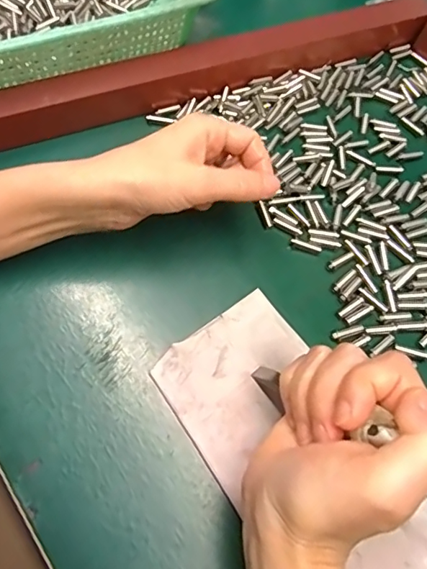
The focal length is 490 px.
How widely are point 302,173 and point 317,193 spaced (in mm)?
19

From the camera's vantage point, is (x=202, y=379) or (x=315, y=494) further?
(x=202, y=379)

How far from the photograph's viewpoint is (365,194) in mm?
361

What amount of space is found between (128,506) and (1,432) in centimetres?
7.9

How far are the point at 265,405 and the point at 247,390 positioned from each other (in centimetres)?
1.2

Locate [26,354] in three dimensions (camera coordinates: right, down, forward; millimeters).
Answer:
(-112, 39, 299)

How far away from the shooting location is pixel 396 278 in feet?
1.125

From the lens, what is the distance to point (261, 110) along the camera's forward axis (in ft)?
1.232

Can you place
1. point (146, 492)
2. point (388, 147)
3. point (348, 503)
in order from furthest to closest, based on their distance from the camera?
point (388, 147), point (146, 492), point (348, 503)

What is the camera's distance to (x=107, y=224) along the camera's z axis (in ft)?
0.930

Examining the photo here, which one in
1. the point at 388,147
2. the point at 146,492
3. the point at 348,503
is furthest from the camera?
the point at 388,147

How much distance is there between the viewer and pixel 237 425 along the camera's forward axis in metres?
0.302

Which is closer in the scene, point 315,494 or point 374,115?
point 315,494

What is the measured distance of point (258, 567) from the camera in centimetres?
23.2

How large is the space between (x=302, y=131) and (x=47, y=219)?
0.212 m

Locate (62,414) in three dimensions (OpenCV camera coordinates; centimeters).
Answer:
(-8.6, 7.0, 29.1)

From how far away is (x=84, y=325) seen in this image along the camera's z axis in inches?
12.17

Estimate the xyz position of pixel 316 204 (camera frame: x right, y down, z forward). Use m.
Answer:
(0.073, -0.060, 0.355)

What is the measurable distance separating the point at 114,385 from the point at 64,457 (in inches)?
1.73

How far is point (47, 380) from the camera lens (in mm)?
296

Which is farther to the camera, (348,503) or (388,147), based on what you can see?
(388,147)

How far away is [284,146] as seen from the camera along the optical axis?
1.220 ft

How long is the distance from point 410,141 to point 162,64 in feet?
0.675
